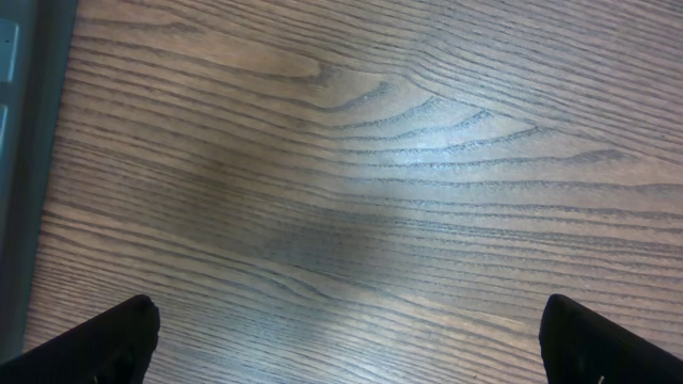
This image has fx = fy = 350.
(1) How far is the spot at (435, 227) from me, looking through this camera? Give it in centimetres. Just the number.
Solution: 21.2
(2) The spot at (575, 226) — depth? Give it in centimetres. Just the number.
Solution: 21.2
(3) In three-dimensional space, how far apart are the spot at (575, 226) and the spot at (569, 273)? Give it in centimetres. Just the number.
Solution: 3.0
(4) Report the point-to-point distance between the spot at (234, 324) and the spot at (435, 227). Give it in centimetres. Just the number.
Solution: 14.1
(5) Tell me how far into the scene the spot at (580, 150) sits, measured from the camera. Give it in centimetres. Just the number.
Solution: 20.6
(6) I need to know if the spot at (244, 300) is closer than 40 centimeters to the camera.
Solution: Yep
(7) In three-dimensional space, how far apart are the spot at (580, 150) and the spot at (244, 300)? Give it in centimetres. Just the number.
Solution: 22.4
